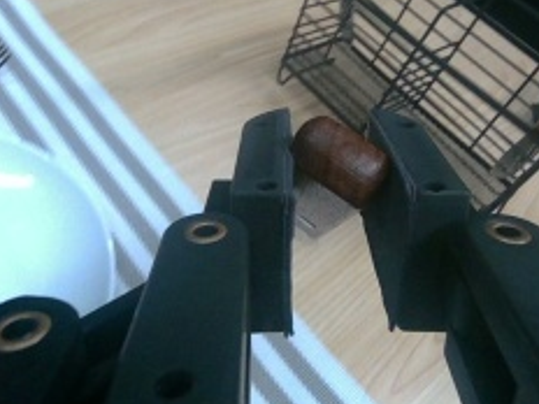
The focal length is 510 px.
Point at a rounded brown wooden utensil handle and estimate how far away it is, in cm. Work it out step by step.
Pixel: (338, 156)
Edge pixels: (298, 130), (376, 184)
Apparent size = sqrt((376 - 298)^2 + (184 - 130)^2) = 95 px
Real size: about 1.8 cm
Distance = focal length * real size / apparent size = 510 * 1.8 / 95 = 9.7 cm
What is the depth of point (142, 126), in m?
0.37
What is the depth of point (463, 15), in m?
0.64
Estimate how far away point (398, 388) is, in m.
0.30
